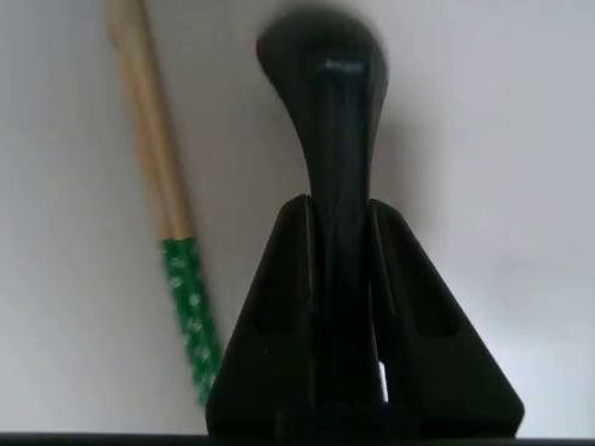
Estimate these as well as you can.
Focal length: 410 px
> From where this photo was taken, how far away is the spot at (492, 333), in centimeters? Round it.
18 centimeters
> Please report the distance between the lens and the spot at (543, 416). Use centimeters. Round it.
18 centimeters
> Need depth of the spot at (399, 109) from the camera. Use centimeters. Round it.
17 centimeters
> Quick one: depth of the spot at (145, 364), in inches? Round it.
8 inches
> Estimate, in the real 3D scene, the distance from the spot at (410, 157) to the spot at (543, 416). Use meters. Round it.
0.13 meters
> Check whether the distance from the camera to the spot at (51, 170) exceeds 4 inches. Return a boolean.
true
